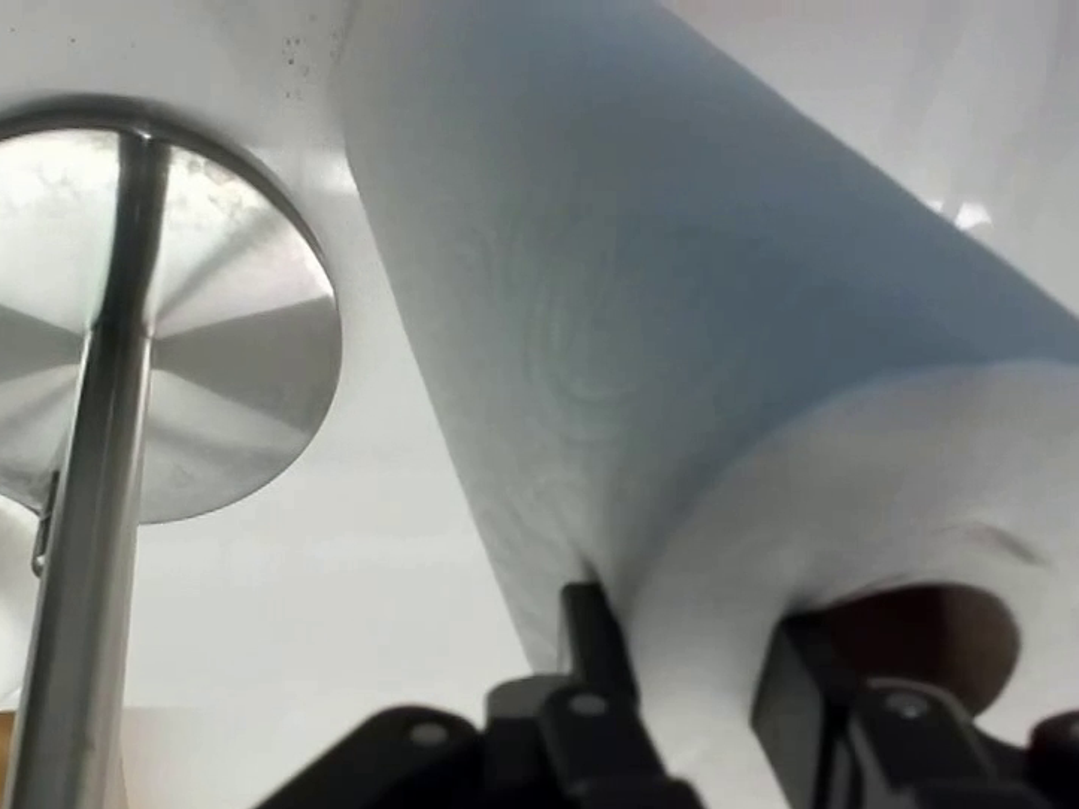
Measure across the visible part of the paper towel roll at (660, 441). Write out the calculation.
Physical span ≈ 8.8 cm
Edge pixels: (505, 595), (910, 195)
Apparent span = √((910 − 505)² + (595 − 195)²) = 569 px
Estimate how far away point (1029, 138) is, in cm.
44.8
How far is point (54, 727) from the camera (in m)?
0.260
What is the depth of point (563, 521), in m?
0.162
